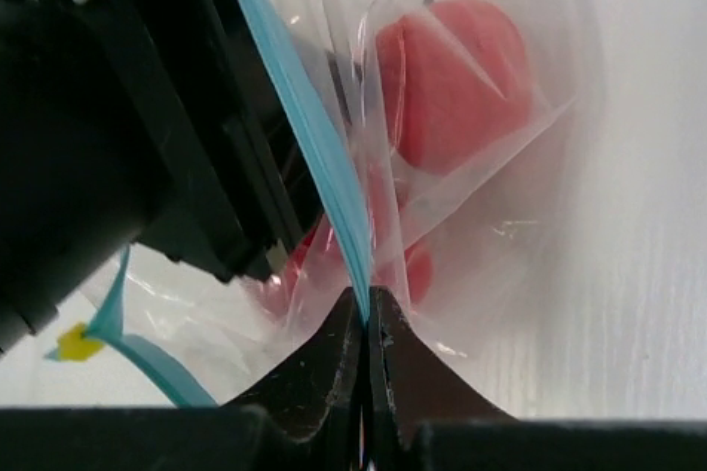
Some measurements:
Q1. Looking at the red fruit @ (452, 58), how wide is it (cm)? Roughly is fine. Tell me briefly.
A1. The real-world width of the red fruit @ (452, 58) is close to 6 cm.

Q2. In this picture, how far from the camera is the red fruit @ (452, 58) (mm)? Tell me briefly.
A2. The distance from the camera to the red fruit @ (452, 58) is 255 mm.

